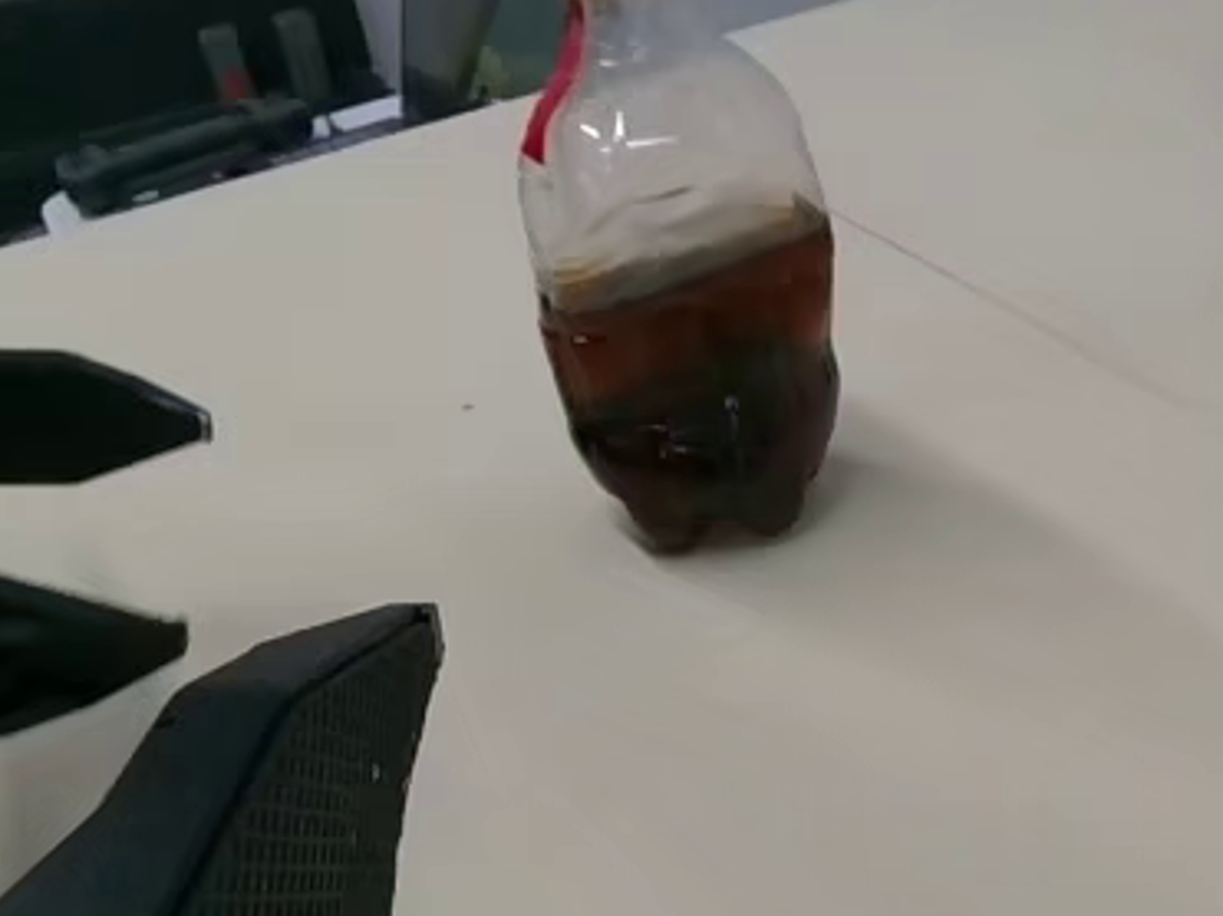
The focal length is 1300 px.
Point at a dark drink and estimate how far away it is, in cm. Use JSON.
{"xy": [690, 380], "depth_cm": 30.6}
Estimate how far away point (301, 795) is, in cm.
7.4
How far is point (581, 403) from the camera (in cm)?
30.9
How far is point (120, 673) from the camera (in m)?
0.199
